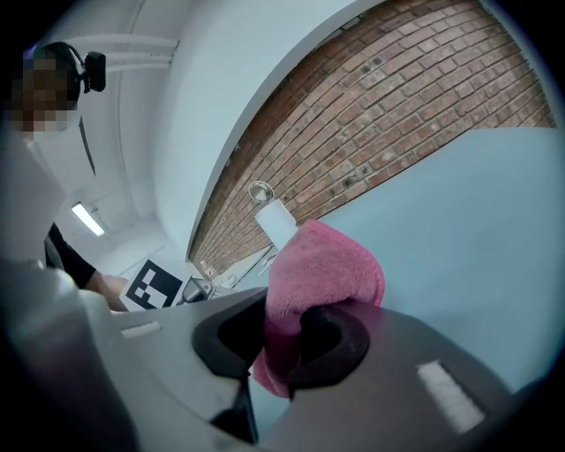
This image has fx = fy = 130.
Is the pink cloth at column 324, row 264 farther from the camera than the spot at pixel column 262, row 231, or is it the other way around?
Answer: the spot at pixel column 262, row 231
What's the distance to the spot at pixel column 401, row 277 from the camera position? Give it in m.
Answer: 0.135 meters
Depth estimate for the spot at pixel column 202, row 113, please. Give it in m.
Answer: 0.634 meters
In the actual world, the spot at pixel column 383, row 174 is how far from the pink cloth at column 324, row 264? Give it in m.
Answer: 0.594 meters
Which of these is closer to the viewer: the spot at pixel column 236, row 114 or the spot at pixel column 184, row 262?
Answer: the spot at pixel column 236, row 114
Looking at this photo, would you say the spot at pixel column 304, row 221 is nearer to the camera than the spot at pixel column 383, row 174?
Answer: no
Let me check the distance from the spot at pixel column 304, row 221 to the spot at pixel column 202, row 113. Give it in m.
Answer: 0.966 meters
